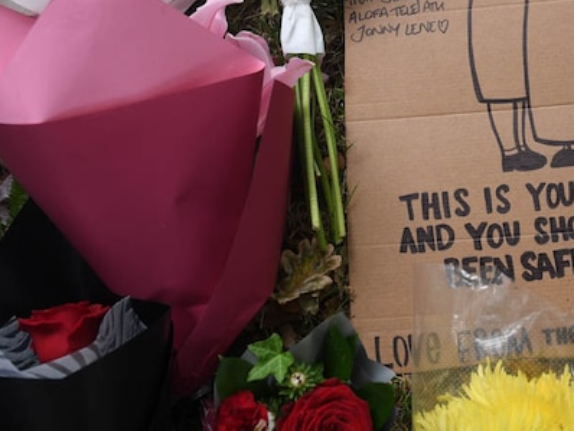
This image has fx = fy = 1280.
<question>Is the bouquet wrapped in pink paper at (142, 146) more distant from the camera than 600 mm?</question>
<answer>Yes</answer>
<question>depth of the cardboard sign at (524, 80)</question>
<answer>1181 mm</answer>
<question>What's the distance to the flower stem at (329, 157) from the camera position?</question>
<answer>1187 mm</answer>
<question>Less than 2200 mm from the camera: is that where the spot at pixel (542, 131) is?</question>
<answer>Yes</answer>
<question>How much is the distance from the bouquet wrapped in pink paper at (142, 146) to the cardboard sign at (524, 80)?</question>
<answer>358 mm</answer>
